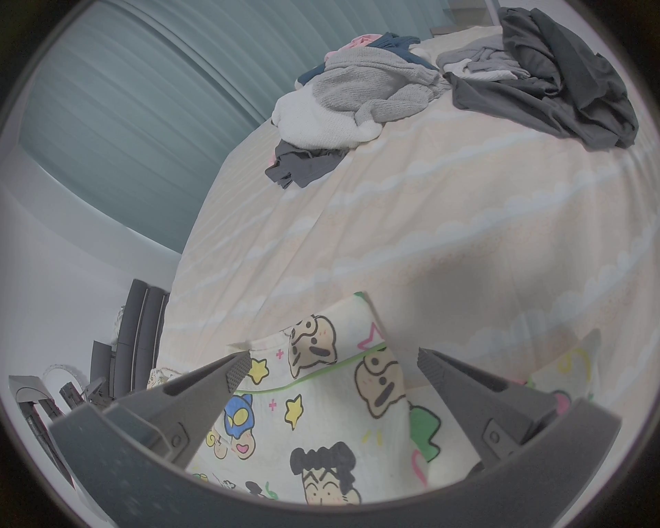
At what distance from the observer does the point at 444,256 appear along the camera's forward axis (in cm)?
10.7

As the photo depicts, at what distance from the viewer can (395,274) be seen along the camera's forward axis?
0.12 metres

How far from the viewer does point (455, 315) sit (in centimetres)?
9.0

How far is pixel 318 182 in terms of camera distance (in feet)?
0.73

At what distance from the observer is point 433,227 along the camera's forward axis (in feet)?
0.39

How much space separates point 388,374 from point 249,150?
813mm

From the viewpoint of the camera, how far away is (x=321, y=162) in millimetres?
226

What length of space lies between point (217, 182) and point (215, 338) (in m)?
0.77

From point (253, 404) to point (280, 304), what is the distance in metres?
0.09

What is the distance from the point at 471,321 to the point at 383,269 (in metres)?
0.07

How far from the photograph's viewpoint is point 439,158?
139 mm

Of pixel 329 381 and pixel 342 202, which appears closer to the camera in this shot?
pixel 329 381

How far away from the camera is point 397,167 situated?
15.9 centimetres

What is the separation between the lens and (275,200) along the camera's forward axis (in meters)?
0.27

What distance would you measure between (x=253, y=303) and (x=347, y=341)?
12.5 centimetres

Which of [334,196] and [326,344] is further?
[334,196]

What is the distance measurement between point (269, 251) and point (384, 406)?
192 mm

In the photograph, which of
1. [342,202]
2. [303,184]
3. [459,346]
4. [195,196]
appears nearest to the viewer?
[459,346]

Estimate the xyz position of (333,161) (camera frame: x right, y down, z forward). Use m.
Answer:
(0.006, -0.138, 0.221)

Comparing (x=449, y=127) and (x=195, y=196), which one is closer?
(x=449, y=127)

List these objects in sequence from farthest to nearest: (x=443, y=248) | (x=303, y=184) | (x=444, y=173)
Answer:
1. (x=303, y=184)
2. (x=444, y=173)
3. (x=443, y=248)

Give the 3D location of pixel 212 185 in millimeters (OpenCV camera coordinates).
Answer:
(-578, -393, 744)

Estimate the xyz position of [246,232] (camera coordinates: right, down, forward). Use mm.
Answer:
(-135, -52, 274)
